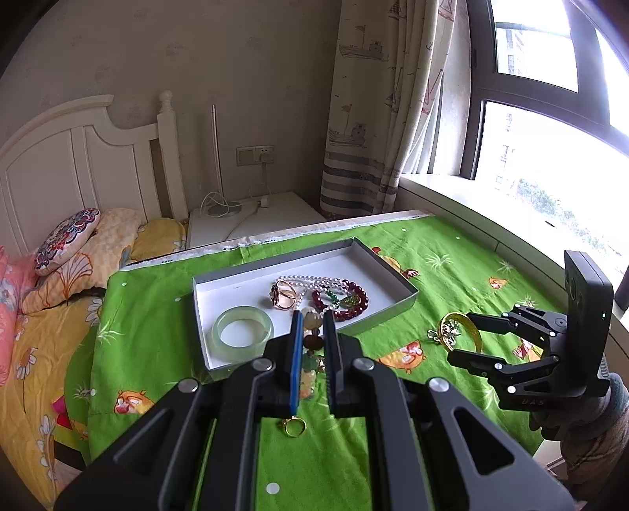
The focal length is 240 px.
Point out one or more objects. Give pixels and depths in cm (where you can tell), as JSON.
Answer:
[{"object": "grey box", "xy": [405, 304], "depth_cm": 31.8}, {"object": "bead bracelet", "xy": [310, 346]}, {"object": "gold bangle", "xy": [459, 330]}, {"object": "small gold ring", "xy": [294, 426]}, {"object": "jade bangle", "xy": [242, 331]}, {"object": "green sheet", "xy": [452, 275], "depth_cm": 40.1}]

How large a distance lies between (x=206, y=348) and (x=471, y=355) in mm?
285

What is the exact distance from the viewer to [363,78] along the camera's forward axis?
0.71 m

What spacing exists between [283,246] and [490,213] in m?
0.55

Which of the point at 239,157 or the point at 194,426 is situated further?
the point at 239,157

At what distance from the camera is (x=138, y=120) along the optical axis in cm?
69.4

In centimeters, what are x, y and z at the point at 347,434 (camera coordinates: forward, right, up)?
(18.9, 3.3, -17.1)

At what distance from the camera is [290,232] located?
0.52 m

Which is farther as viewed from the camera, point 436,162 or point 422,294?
point 436,162

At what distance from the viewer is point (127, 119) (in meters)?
0.67

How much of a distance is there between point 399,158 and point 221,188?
2.380ft

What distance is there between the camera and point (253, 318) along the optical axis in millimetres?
302

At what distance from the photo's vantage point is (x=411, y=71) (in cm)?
50.8

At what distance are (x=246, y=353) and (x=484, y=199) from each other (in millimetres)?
791

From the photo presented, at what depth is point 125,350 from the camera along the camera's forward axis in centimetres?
24.0

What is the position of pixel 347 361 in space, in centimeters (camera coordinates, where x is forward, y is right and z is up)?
(8.6, 1.3, -3.9)

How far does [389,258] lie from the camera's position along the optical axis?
44.8 cm

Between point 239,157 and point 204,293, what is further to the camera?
point 239,157
